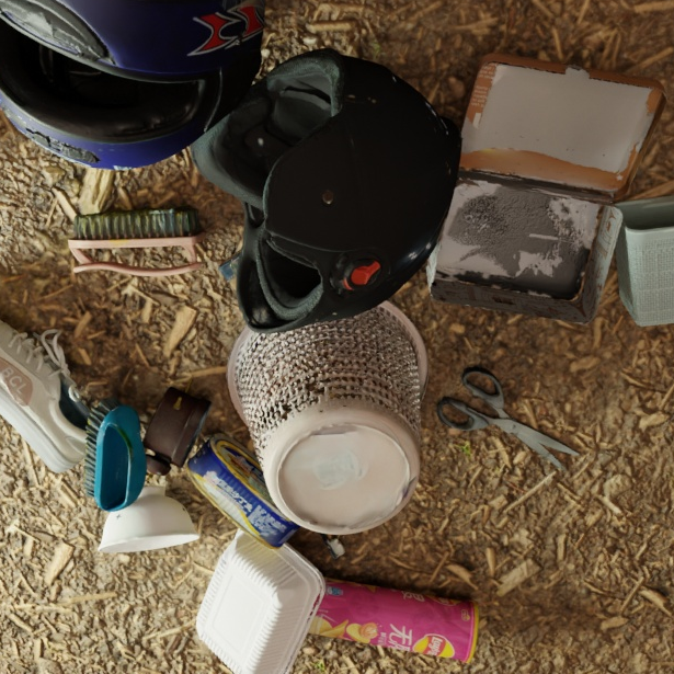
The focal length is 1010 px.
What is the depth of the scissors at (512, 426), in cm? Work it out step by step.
Opposite edges: (461, 381), (565, 468)
Physical size across the line of sight ≈ 15.5 cm
Apparent size = √((565 − 461)² + (468 − 381)²) = 136 px
Distance = focal length × physical size ÷ apparent size = 1010 × 15.5 ÷ 136 = 115.1 cm
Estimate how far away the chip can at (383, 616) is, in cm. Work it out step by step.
Opposite edges: (319, 604), (476, 633)
Physical size across the line of sight ≈ 19.2 cm
Apparent size = √((476 − 319)² + (633 − 604)²) = 160 px
Distance = focal length × physical size ÷ apparent size = 1010 × 19.2 ÷ 160 = 121.2 cm
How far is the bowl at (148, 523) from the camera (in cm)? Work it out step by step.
Opposite edges: (98, 549), (196, 529)
Physical size across the line of sight ≈ 11.9 cm
Apparent size = √((196 − 98)² + (549 − 529)²) = 100 px
Distance = focal length × physical size ÷ apparent size = 1010 × 11.9 ÷ 100 = 120.2 cm
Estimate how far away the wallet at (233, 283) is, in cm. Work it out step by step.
Opposite edges: (228, 258), (276, 332)
Physical size across the line of sight ≈ 9.7 cm
Apparent size = √((276 − 228)² + (332 − 258)²) = 88 px
Distance = focal length × physical size ÷ apparent size = 1010 × 9.7 ÷ 88 = 111.3 cm
